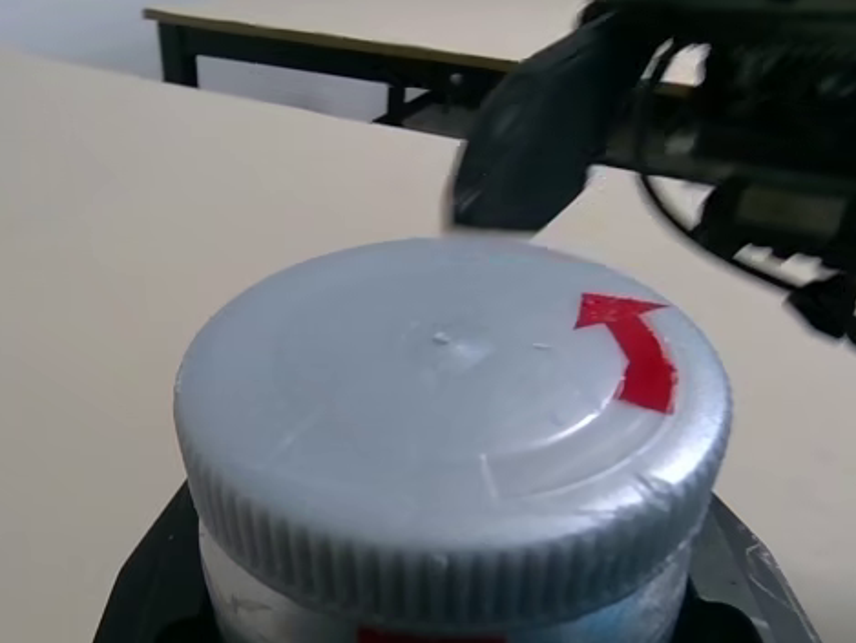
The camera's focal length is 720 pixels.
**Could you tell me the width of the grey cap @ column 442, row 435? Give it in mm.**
About 53 mm

